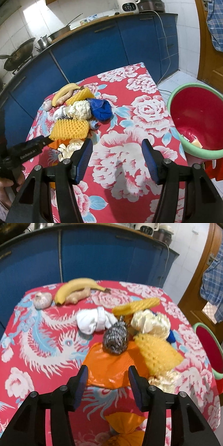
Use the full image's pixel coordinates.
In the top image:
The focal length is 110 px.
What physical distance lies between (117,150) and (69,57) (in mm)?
604

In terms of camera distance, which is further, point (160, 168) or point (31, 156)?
point (31, 156)

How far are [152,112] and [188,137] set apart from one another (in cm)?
31.1

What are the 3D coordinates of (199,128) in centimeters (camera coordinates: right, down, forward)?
(38.9, 7.4, 34.3)

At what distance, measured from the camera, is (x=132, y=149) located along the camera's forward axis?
0.643 ft

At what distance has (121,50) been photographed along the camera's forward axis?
676mm

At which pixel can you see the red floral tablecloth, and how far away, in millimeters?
(135, 109), 258 millimeters

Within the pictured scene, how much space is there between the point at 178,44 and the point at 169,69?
0.37 metres

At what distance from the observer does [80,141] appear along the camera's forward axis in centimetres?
21.2

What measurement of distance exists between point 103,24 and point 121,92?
1.774 ft

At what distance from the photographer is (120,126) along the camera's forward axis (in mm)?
241

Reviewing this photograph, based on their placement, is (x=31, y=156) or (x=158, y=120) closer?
(x=31, y=156)

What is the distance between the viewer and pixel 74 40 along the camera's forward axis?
0.50 metres

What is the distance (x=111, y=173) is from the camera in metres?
0.18

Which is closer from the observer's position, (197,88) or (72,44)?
(197,88)

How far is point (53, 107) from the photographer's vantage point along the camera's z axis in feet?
1.38

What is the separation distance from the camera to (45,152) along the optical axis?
0.876ft

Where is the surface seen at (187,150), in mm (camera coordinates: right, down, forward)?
(155, 80, 163)
